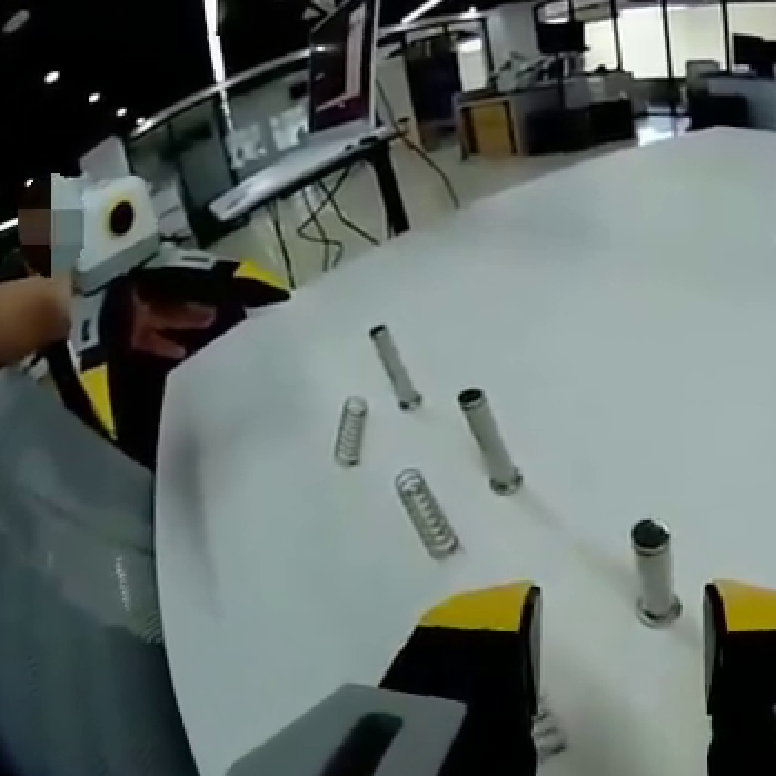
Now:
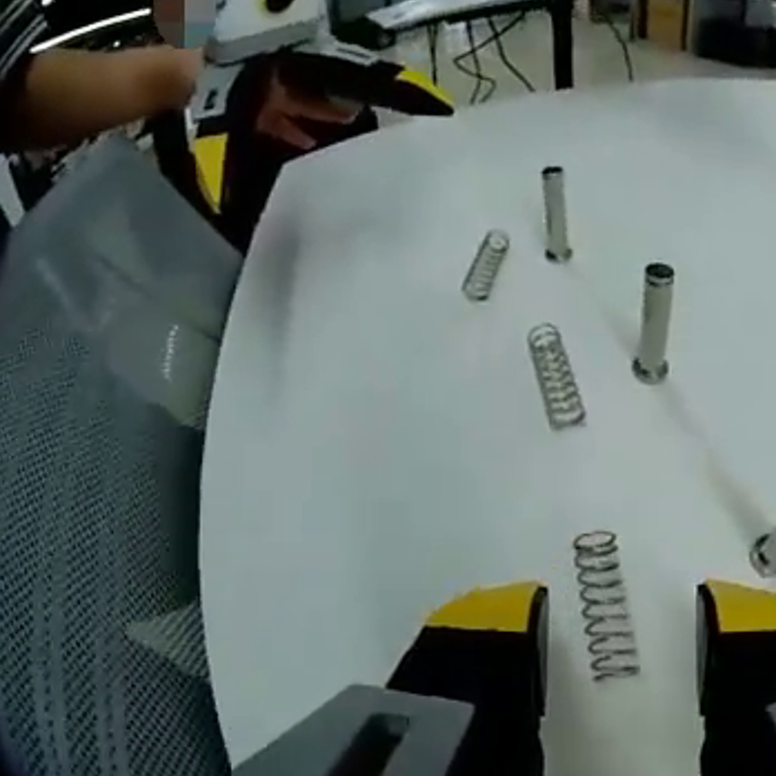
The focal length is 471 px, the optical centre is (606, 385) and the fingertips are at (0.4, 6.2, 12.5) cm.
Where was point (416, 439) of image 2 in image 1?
[328, 600]
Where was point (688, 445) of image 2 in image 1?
[555, 539]
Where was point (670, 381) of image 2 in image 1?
[525, 486]
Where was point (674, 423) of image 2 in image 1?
[538, 523]
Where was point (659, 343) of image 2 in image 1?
[501, 457]
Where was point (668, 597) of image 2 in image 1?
[580, 675]
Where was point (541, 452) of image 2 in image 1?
[430, 583]
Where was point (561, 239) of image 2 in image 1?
[407, 387]
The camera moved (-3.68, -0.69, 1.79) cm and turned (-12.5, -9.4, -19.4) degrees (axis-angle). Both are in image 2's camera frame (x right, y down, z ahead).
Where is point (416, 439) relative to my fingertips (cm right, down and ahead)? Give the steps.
In image 1: (328, 600)
Lens distortion: too large to triangulate
Estimated depth ≈ 19.2 cm
Right of the camera ≈ -8.2 cm
Down from the camera ≈ 2.4 cm
Offset = (right, down, depth) - fingertips = (-8.2, 2.4, 19.2) - (0.4, 6.2, 12.5) = (-8.6, -3.8, 6.7) cm
Would closing now pinch that exact spot? no
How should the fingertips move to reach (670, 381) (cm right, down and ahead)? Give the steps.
In image 1: (525, 486)
Lens distortion: small
With the camera's turn undone = (525, 486) rotated by (12.5, 9.4, 19.4) degrees = (592, 364)
Parallax in x = 592 - 670 = -78 px
Pixels from centre = 592 - 606 = -14 px
Depth = (focal length · move right - pixels from centre · move ahead) / parallax = (471 · (-3.68) - (-14) · 1.79) / (-78) = (-1733.28 - (-25.06)) / (-78) = -1708.22 / (-78) = 21.9 cm
Right of the camera = (x - centre x) · depth / focal length = (670 - 606) · 21.9 / 471 = 3.0 cm
Down from the camera = (y - centre y) · depth / focal length = (381 - 385) · 21.9 / 471 = -0.2 cm
Offset = (right, down, depth) - fingertips = (3.0, -0.2, 21.9) - (0.4, 6.2, 12.5) = (2.6, -6.4, 9.4) cm
Would closing now pinch that exact spot? no
